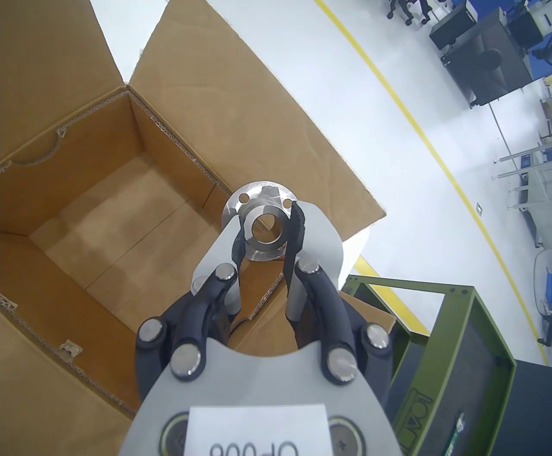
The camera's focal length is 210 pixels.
At what distance from the camera does point (x=348, y=375) appear? Report lengths in millimetres. Tell me briefly.
Point (x=348, y=375) sits about 54 millimetres away.

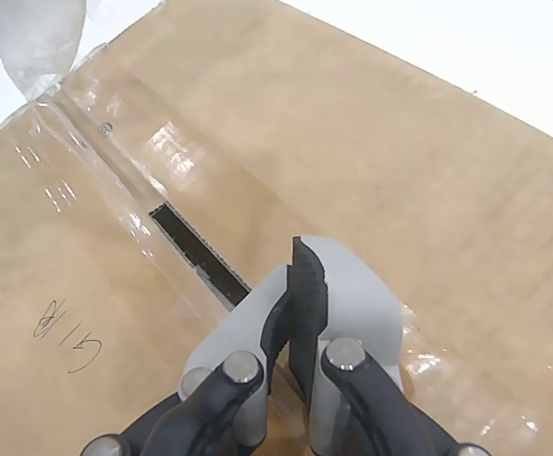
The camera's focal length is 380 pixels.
At what distance from the camera does point (x=35, y=198) appear? Report lengths in millimetres. Tell me briefly.
Point (x=35, y=198) sits about 189 millimetres away.

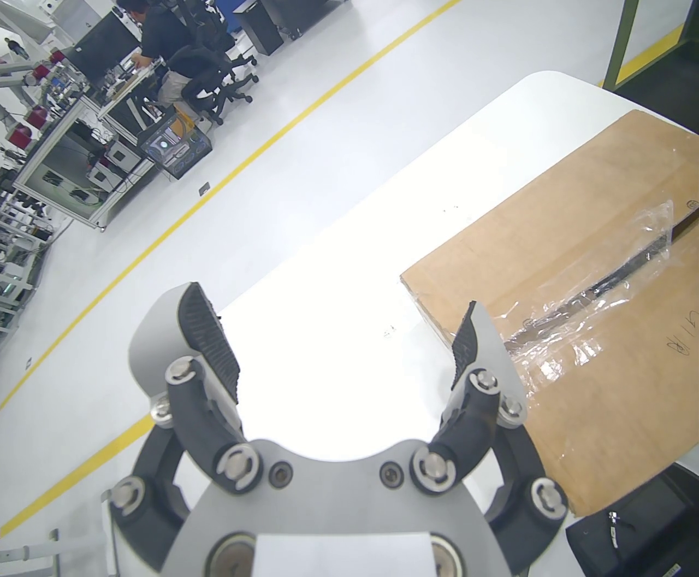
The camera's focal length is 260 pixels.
At what distance from the camera does point (x=259, y=370) appear? Report lengths in millimetres. Tell me briefly.
Point (x=259, y=370) sits about 517 millimetres away.

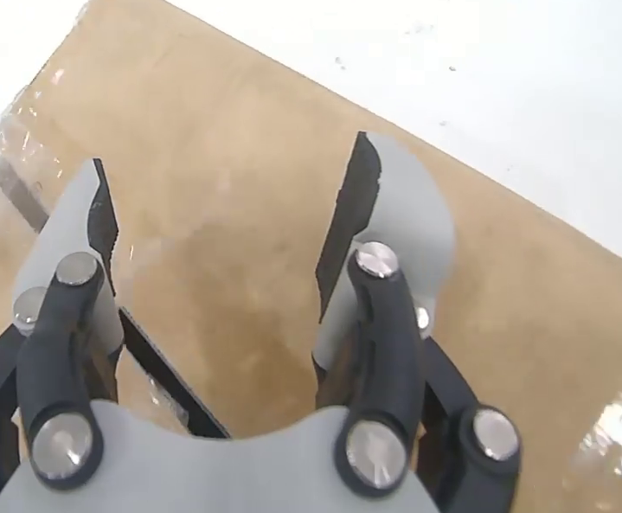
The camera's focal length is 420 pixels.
At what distance from the camera does point (x=264, y=394) appear? Report lengths in millimetres. Tell me briefly.
Point (x=264, y=394) sits about 152 millimetres away.

